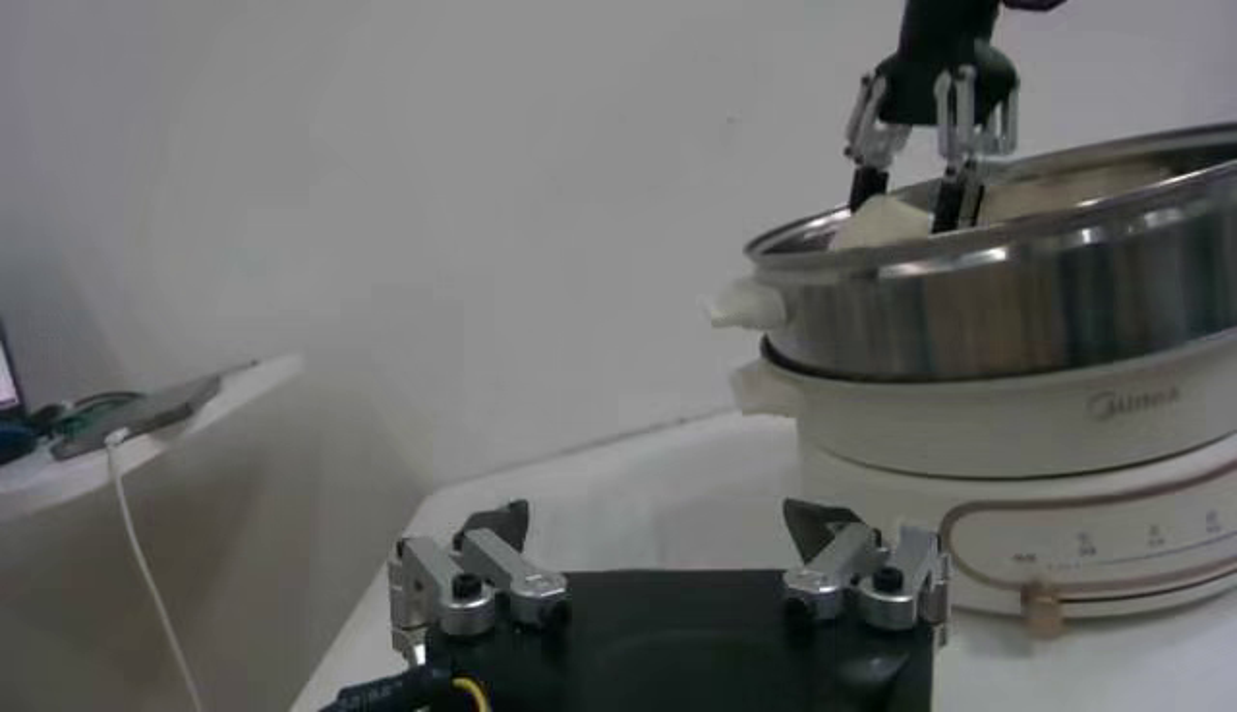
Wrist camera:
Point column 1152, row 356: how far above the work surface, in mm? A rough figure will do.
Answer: 152 mm.
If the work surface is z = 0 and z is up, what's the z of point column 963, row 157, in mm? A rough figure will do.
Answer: 250 mm.
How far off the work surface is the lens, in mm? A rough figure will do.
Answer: 275 mm.
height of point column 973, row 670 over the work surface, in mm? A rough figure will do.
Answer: 0 mm.
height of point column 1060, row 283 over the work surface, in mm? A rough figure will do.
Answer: 192 mm.
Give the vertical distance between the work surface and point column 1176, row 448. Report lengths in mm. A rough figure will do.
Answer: 101 mm.
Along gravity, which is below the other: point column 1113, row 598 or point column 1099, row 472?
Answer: Point column 1113, row 598.
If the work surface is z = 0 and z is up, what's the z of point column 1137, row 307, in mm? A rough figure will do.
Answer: 174 mm.
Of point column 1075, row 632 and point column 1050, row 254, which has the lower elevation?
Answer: Point column 1075, row 632.
